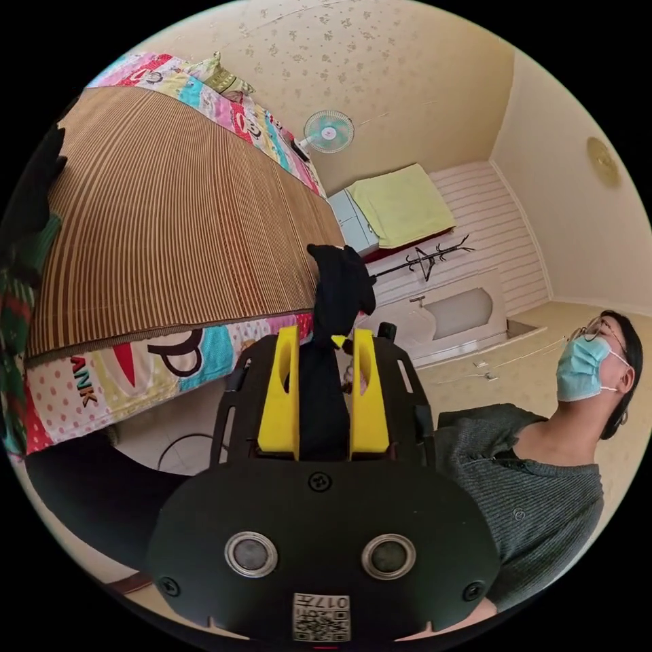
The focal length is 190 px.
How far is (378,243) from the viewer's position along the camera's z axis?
240.0 cm

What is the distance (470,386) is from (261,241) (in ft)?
5.562

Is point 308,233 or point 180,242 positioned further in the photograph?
point 308,233

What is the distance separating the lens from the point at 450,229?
7.326 ft

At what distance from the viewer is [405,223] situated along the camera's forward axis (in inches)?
90.48

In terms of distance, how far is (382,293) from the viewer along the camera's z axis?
9.626ft

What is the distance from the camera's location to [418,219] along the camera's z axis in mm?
2248

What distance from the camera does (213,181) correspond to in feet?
1.441

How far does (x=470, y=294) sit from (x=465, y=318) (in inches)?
14.79

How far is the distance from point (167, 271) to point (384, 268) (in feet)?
9.698

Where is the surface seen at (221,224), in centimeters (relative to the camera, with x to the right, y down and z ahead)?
(-30.6, -31.3, 45.0)

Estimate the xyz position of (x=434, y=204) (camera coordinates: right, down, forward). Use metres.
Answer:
(1.530, -1.842, 2.134)

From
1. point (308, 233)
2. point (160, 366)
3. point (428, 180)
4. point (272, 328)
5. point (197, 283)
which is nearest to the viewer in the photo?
point (160, 366)

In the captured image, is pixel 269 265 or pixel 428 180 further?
pixel 428 180

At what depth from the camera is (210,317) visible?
1.206 ft

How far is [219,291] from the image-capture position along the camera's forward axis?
407 millimetres

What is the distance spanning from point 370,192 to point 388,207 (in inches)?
13.81

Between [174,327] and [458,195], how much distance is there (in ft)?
12.356

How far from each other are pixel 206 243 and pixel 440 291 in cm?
299.6

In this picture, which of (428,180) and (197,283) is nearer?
(197,283)

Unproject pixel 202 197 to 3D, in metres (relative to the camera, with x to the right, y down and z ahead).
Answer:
(-0.359, -0.390, 0.399)

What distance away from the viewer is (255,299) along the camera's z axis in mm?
504

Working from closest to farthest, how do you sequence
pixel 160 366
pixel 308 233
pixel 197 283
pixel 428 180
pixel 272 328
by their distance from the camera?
pixel 160 366 → pixel 197 283 → pixel 272 328 → pixel 308 233 → pixel 428 180
